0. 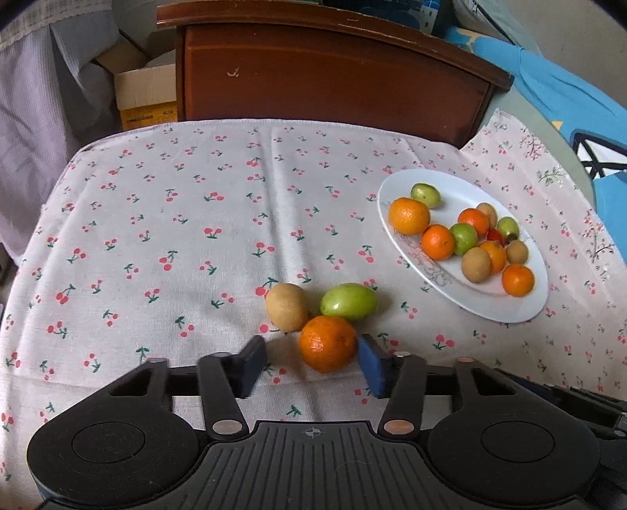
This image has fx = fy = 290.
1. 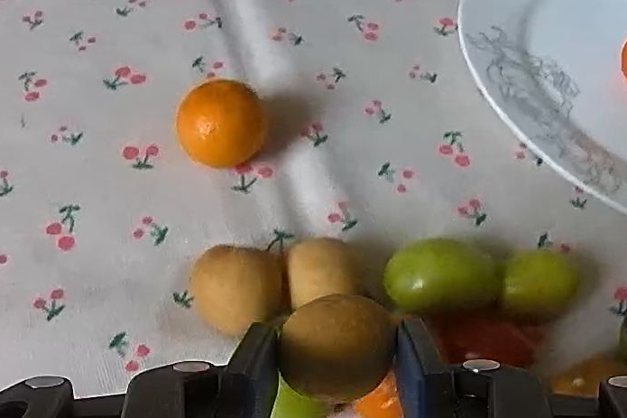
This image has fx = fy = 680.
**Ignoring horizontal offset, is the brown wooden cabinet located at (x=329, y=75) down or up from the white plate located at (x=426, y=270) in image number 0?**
Up

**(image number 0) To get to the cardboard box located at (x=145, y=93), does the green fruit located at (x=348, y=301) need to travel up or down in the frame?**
Up

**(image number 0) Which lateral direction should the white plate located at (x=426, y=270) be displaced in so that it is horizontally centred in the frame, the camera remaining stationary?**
Left

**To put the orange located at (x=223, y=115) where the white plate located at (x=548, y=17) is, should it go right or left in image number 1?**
Right

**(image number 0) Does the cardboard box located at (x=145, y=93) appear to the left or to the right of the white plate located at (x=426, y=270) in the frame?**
Left

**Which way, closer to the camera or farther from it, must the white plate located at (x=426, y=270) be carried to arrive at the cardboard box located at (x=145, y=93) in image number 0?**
Farther

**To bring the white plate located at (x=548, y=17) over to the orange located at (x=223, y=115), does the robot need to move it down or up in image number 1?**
Down

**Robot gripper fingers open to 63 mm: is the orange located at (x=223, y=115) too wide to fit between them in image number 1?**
Nope

